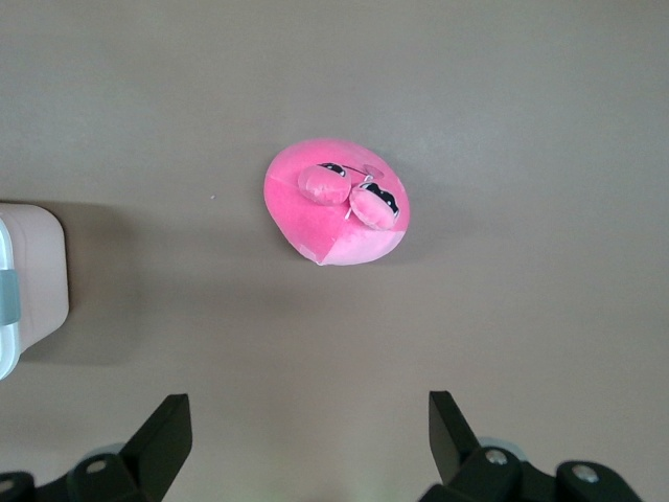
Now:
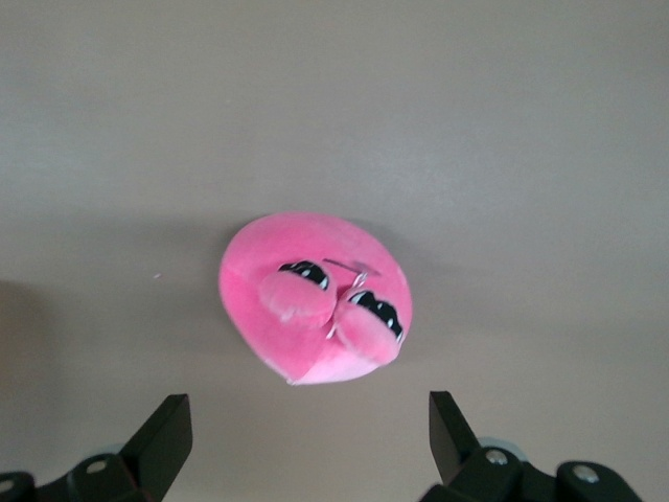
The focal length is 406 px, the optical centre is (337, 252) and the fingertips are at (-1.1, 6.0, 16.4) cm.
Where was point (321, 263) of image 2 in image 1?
[340, 165]
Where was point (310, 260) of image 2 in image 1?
[332, 163]
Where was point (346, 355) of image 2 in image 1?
[359, 232]
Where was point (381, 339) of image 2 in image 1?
[381, 210]
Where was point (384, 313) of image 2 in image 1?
[384, 196]
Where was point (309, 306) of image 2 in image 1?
[332, 184]
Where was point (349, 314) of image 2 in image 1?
[360, 194]
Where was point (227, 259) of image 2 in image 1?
[269, 172]
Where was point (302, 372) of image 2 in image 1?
[327, 250]
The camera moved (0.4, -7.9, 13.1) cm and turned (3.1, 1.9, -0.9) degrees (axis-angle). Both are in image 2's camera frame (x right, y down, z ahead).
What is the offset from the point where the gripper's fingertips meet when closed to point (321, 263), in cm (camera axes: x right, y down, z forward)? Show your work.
In image 1: (340, 165)
Lens distortion: small
With the camera's turn undone = (340, 165) rotated by (-3.1, -1.9, 0.9) degrees = (328, 188)
Parallax in y = 188 - 263 = -75 px
Pixels from centre = 188 - 252 = -64 px
Depth = (focal length × move down - pixels from centre × move ahead) / parallax = (406 × (-7.9) - (-64) × 13.1) / (-75) = (-3207.4 - (-838.4)) / (-75) = -2369 / (-75) = 31.6 cm
Right of the camera = (x - centre x) × depth / focal length = (321 - 337) × 31.6 / 406 = -1.2 cm
Down from the camera = (y - centre y) × depth / focal length = (263 - 252) × 31.6 / 406 = 0.9 cm
Offset = (right, down, depth) - fingertips = (-1.2, 0.9, 31.6) - (-1.1, 6.0, 16.4) = (-0.1, -5.1, 15.2) cm
Between the fingers? no
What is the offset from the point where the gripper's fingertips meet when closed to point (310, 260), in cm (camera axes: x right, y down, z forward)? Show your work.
In image 1: (332, 163)
Lens distortion: small
With the camera's turn undone = (332, 163) rotated by (-3.1, -1.9, 0.9) degrees = (320, 186)
Parallax in y = 186 - 260 = -74 px
Pixels from centre = 186 - 252 = -66 px
Depth = (focal length × move down - pixels from centre × move ahead) / parallax = (406 × (-7.9) - (-66) × 13.1) / (-74) = (-3207.4 - (-864.6)) / (-74) = -2342.8 / (-74) = 31.7 cm
Right of the camera = (x - centre x) × depth / focal length = (310 - 337) × 31.7 / 406 = -2.1 cm
Down from the camera = (y - centre y) × depth / focal length = (260 - 252) × 31.7 / 406 = 0.6 cm
Offset = (right, down, depth) - fingertips = (-2.1, 0.6, 31.7) - (-1.1, 6.0, 16.4) = (-1.0, -5.4, 15.3) cm
Between the fingers? no
